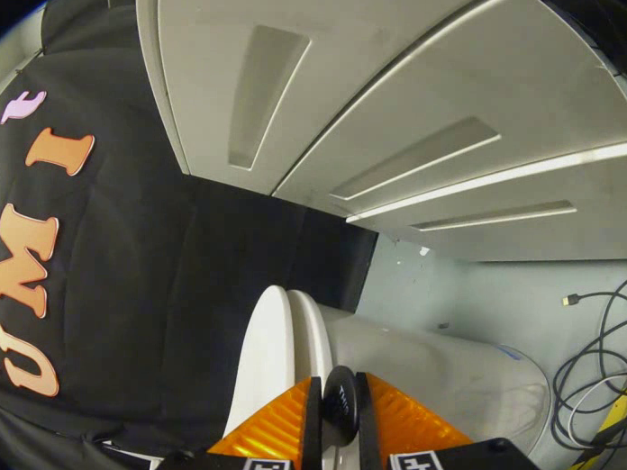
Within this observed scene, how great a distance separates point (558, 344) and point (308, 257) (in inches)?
35.64

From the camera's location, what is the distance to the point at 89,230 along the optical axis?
0.806 metres

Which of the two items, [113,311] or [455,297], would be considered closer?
[455,297]

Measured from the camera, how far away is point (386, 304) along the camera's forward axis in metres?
0.917

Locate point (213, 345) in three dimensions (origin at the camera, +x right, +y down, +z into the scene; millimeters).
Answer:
(-391, 470, 1006)

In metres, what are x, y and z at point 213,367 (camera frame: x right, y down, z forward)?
(-0.409, 0.593, 1.018)

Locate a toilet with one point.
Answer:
(396,357)

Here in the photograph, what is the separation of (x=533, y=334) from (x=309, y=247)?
33.36 inches

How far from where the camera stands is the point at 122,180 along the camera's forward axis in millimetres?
845

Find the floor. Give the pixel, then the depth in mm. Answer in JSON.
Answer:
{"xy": [469, 285], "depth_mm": 619}

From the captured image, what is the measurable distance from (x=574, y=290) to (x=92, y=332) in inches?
55.25

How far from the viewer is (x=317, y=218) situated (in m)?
1.127

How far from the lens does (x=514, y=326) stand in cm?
46.9

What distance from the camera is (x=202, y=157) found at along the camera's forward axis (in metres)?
0.314

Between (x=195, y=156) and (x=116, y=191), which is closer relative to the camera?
(x=195, y=156)

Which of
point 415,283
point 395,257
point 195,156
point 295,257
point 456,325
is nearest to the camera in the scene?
point 195,156

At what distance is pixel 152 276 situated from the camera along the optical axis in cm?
90.3

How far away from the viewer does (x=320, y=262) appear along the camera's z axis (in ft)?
3.784

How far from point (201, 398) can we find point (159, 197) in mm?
949
